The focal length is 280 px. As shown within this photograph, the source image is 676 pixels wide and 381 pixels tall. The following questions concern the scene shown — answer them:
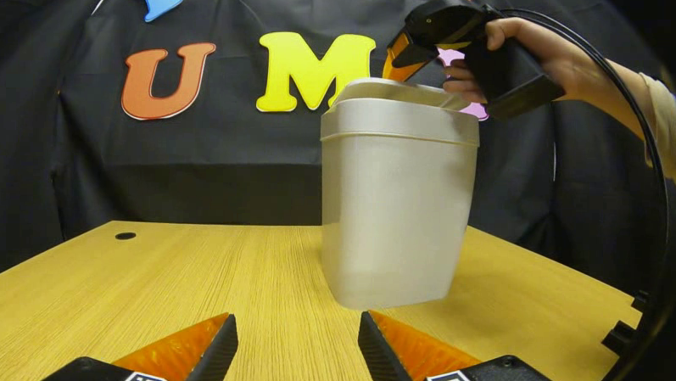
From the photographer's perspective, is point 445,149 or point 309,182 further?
point 309,182

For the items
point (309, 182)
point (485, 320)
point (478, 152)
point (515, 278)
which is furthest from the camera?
point (478, 152)

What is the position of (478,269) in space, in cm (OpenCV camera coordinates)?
(26.5, 15.6, 43.3)

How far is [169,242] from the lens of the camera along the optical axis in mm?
467

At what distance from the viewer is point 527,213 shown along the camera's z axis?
0.744m

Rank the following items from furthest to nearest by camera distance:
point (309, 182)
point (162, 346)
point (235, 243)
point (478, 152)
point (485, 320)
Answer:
point (478, 152) > point (309, 182) > point (235, 243) > point (485, 320) > point (162, 346)

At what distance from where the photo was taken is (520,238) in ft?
2.496

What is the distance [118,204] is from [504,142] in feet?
3.874

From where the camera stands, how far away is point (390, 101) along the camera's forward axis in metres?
0.259

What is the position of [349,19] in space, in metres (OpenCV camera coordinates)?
(0.058, -0.608, 0.690)

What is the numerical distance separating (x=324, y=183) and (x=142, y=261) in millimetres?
341

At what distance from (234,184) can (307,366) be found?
21.07 inches

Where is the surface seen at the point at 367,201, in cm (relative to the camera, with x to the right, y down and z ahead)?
(3.1, 1.3, 28.2)

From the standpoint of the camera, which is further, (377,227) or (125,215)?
(125,215)

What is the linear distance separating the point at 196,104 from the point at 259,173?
27.2cm

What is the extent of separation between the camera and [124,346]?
0.155m

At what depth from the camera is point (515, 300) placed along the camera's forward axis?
31.2cm

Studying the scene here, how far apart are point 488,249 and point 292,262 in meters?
0.444

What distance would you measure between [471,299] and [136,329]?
0.427 meters

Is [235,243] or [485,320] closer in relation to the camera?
[485,320]

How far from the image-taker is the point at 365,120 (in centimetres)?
26.2

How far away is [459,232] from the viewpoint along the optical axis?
0.313m

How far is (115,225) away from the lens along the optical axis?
531mm
